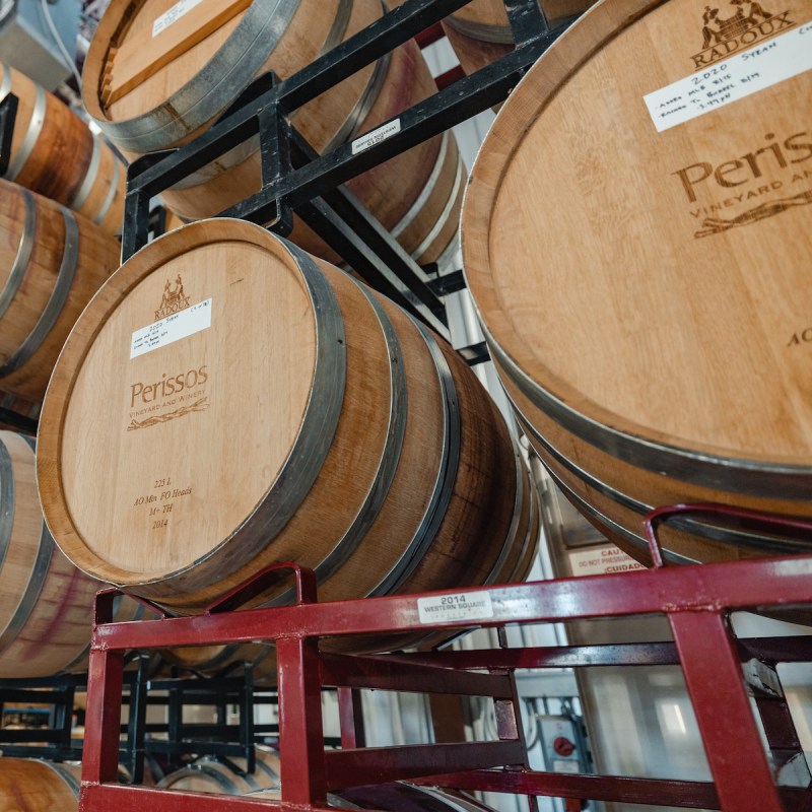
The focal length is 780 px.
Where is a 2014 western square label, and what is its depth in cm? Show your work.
Position in the image: (455, 607)
Edges: (417, 610), (492, 604)
Size in the image = √((492 − 417)² + (610 − 604)²) = 75 px
Real size ≈ 11.2 cm
Distance from the camera = focal length × real size ÷ size in the image = 780 × 11.2 ÷ 75 = 116.5 cm
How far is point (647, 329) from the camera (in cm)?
110.9
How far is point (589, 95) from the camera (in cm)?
130.0
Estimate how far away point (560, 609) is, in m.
1.091
